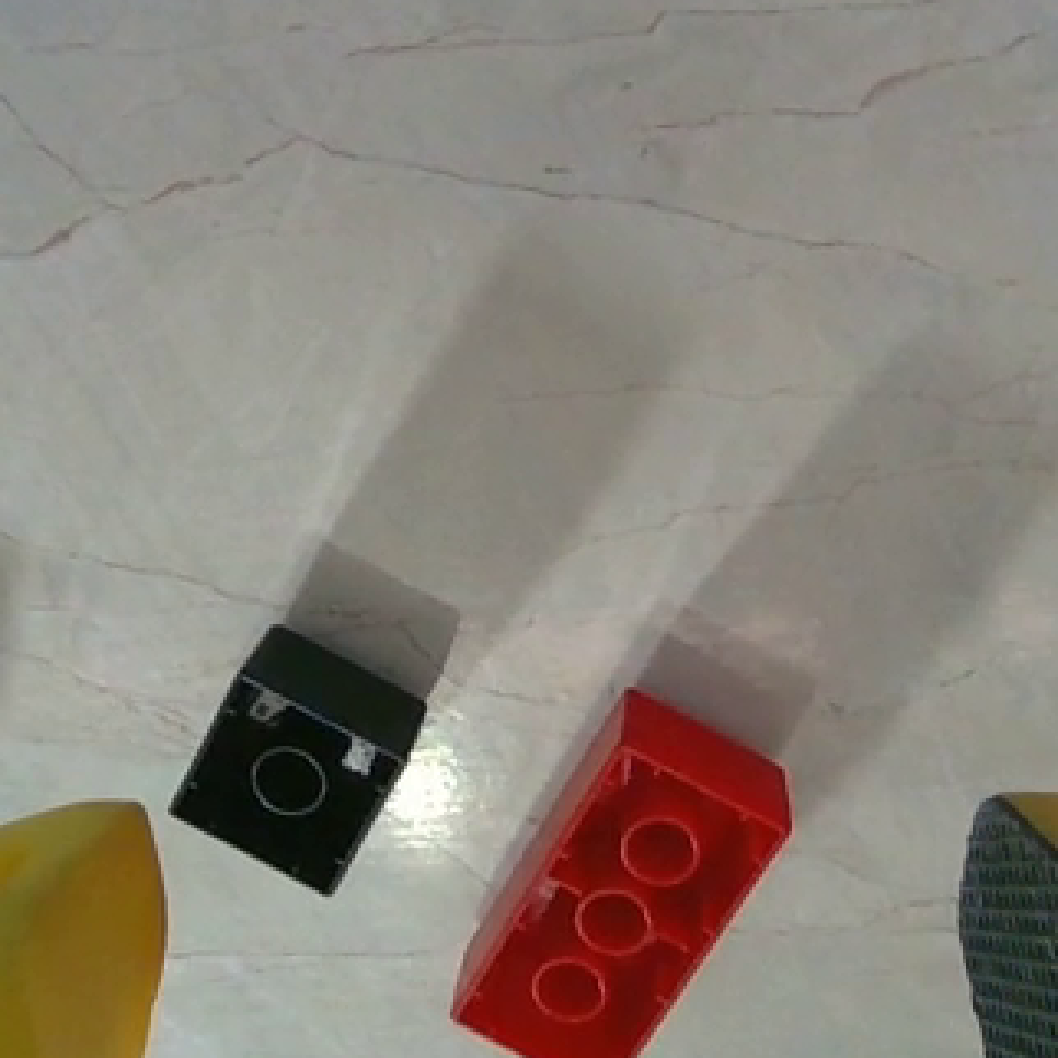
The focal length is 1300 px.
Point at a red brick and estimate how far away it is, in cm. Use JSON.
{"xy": [625, 895], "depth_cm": 21.5}
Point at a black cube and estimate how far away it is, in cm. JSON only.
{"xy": [300, 760], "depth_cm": 21.6}
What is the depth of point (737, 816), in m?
0.219
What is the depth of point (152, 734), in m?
0.242
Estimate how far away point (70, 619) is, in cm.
23.8
